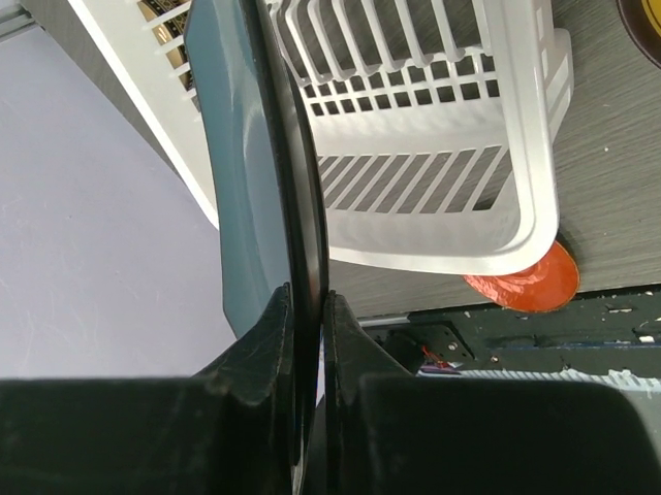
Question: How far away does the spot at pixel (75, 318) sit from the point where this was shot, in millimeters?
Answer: 698 mm from the camera.

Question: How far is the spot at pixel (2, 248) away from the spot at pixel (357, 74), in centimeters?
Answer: Close to 61.0 cm.

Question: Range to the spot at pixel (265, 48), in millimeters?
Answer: About 103 mm.

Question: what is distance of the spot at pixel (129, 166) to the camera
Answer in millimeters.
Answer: I'd say 786 mm.

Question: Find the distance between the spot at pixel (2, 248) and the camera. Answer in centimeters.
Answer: Its depth is about 66.2 cm.

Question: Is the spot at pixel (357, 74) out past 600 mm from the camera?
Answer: no

